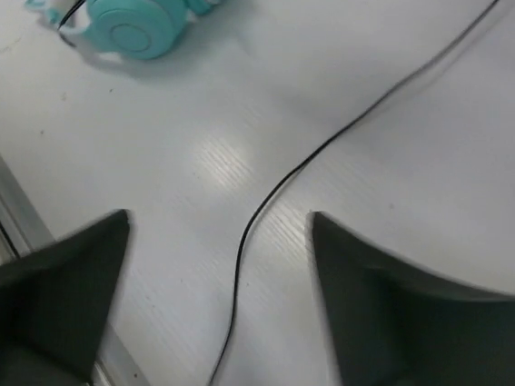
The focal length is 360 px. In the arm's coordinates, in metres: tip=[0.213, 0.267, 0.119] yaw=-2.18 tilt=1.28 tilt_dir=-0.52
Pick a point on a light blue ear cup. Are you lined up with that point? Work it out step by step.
Light blue ear cup: pixel (136, 7)
Spot straight below the gripper: (268, 258)
Gap right in the picture ≈ -0.080 m
Gap up in the picture ≈ 0.178 m
Picture right, in the arm's axes = (cos(yaw), sin(yaw)) = (cos(-2.18), sin(-2.18)) = (-0.572, -0.820)
Picture up, in the arm's axes = (-sin(yaw), cos(yaw)) = (0.820, -0.572)
Move = gap right * picture right + gap up * picture up = -0.080 * (-0.572, -0.820) + 0.178 * (0.820, -0.572) = (0.192, -0.036) m
New position = tip + move = (0.213, 0.267) + (0.192, -0.036) = (0.405, 0.231) m
Length of the move = sqrt(0.192^2 + (-0.036)^2) = 0.195 m
Lined up (within 0.02 m)? 0.195 >= 0.02, so no
